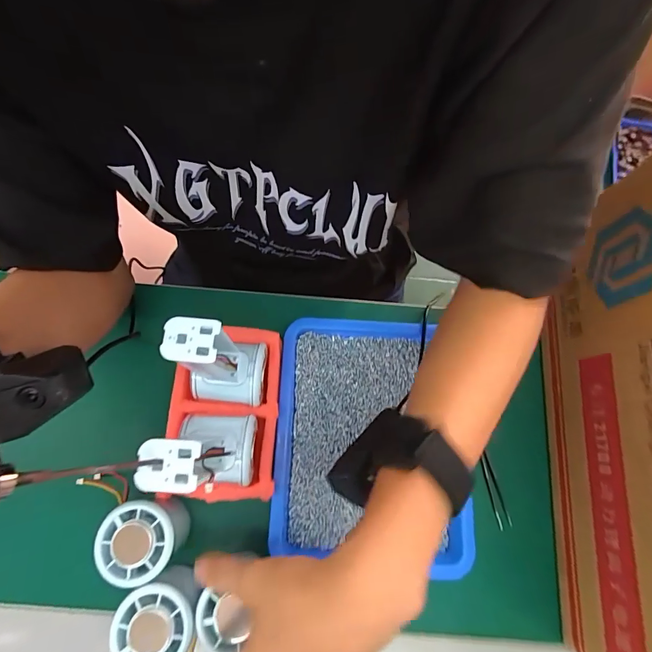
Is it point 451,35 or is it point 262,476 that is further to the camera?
point 262,476

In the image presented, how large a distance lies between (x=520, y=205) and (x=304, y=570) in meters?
0.237

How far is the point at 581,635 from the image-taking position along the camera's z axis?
31.3 centimetres

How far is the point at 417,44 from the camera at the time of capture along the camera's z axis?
183mm

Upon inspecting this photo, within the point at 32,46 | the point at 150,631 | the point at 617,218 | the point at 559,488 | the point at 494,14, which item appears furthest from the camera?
the point at 559,488

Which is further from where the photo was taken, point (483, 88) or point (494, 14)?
point (483, 88)

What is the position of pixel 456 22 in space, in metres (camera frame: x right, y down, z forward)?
(0.058, -0.135, 0.168)

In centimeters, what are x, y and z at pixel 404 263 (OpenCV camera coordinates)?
(10.4, -8.4, 50.5)

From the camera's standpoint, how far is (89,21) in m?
0.184

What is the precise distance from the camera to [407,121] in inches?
8.60

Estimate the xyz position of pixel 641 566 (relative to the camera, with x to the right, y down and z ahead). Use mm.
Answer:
(213, 163, 263)

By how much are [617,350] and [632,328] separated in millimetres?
21

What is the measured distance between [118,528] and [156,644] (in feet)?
0.269

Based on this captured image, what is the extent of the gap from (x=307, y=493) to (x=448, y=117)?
0.309 m

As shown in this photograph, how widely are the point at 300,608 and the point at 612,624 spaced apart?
0.252 metres

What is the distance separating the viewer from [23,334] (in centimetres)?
24.3

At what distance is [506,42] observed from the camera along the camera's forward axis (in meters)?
0.167

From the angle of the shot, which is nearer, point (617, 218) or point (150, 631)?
point (150, 631)

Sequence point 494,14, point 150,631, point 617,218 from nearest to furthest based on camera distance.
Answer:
point 494,14
point 150,631
point 617,218

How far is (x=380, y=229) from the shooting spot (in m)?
0.318

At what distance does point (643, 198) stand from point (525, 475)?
26.6 centimetres

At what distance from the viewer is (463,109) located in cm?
19.6

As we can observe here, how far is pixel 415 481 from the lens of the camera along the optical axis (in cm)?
20.7
